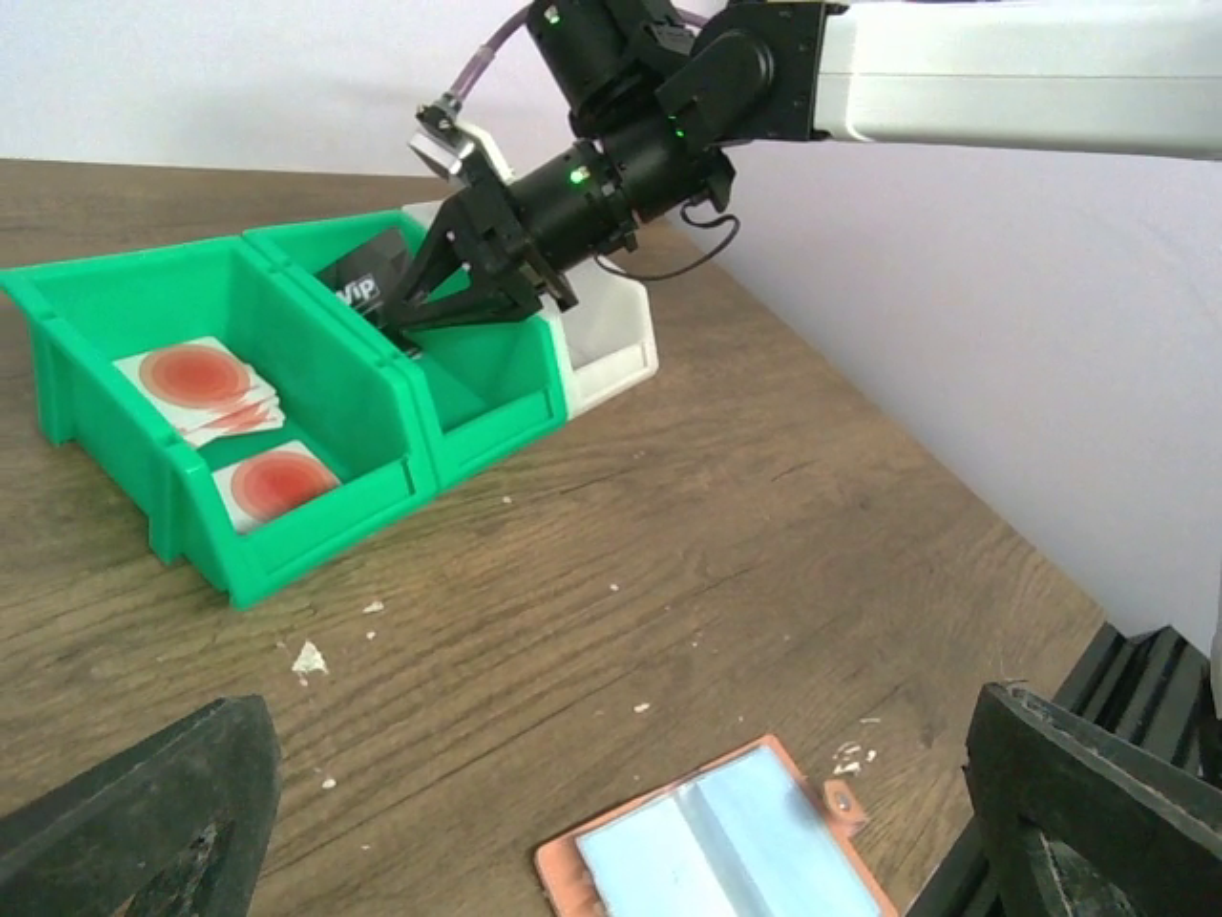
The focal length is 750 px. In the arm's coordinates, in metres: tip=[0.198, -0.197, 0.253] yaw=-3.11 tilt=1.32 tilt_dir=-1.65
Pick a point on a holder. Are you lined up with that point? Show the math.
Holder: at (745, 837)
Spot straight below the gripper: below the picture
Offset right in the picture ≈ 0.160 m
Offset up in the picture ≈ 0.106 m
Picture right, in the arm's axes = (cos(yaw), sin(yaw)) = (cos(-3.11), sin(-3.11)) = (-1.000, -0.032)
Picture up, in the arm's axes = (-sin(yaw), cos(yaw)) = (0.032, -1.000)
Move = offset right · picture right + offset up · picture up = 0.160 · (-1.000, -0.032) + 0.106 · (0.032, -1.000) = (-0.157, -0.111) m
Target = tip + move = (0.198, -0.197) + (-0.157, -0.111) = (0.041, -0.308) m
Distance to move = √((-0.157)² + (-0.111)²) = 0.192 m
Lined up (within 0.02 m)? 0.192 ≥ 0.02, so no
